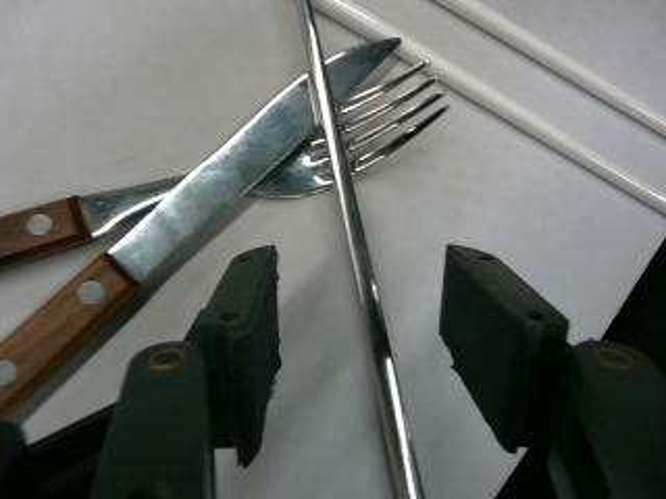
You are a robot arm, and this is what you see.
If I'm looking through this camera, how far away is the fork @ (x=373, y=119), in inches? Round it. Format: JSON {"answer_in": 6}
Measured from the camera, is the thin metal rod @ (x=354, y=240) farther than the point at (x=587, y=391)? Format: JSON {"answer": true}
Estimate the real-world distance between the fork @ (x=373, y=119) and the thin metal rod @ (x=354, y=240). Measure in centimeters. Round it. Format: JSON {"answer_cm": 4}
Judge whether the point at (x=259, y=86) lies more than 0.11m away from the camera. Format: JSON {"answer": true}
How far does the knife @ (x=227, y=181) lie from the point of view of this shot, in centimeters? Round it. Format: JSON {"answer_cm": 13}
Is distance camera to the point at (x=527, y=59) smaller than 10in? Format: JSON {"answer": true}
